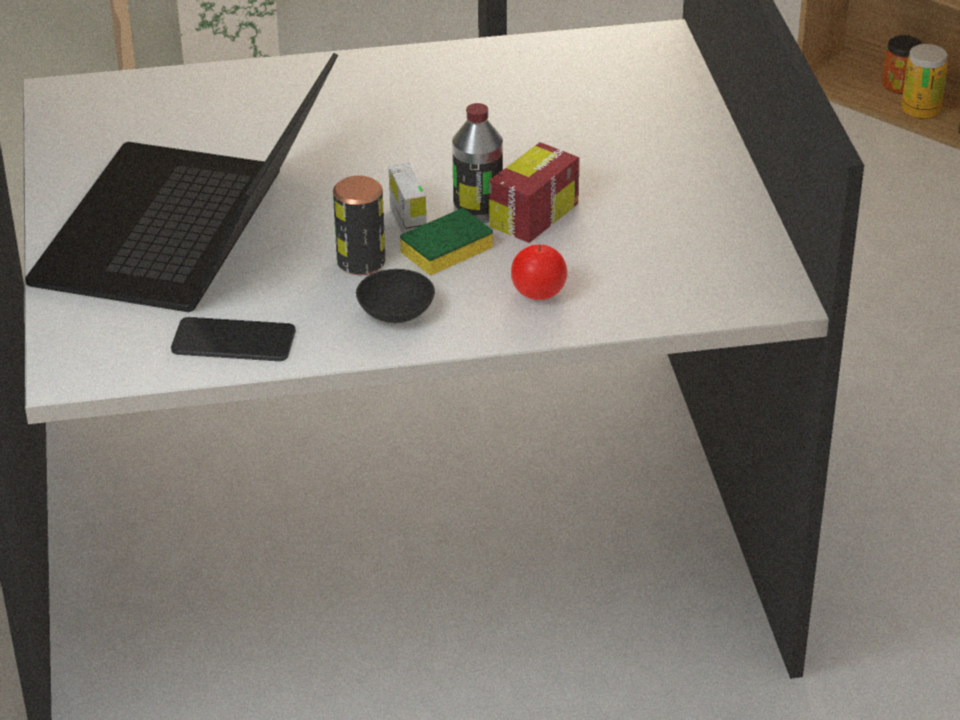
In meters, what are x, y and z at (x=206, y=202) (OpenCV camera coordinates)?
(-0.382, -0.220, 3.080)

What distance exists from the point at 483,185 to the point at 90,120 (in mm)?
647

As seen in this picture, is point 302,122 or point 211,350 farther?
point 302,122

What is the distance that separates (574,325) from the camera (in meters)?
2.872

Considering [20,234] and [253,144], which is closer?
[253,144]

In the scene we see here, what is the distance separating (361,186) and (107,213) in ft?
1.282

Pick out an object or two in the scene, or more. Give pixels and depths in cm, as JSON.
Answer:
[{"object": "can", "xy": [359, 225], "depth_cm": 290.7}, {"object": "sponge", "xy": [446, 241], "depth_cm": 297.1}]

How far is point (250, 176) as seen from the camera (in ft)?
10.272

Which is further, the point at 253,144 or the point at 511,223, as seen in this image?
the point at 253,144

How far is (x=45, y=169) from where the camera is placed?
10.402 ft

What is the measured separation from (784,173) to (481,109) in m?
0.424

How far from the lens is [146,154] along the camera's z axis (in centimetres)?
317.8

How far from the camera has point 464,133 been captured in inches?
117.68

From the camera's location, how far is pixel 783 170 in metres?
3.017

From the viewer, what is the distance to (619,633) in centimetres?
336.0

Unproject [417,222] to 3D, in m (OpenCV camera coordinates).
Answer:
(-0.085, -0.187, 3.007)

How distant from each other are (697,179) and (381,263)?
1.611 feet

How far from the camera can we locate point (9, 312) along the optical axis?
3.267m
